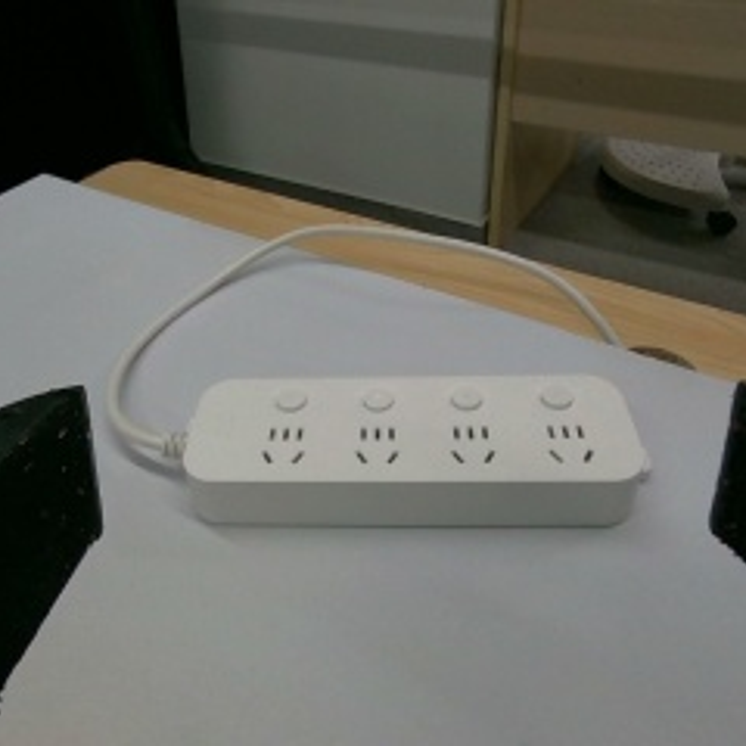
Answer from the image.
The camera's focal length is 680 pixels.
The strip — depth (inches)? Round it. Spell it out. twelve inches
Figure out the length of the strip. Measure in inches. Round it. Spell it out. eight inches
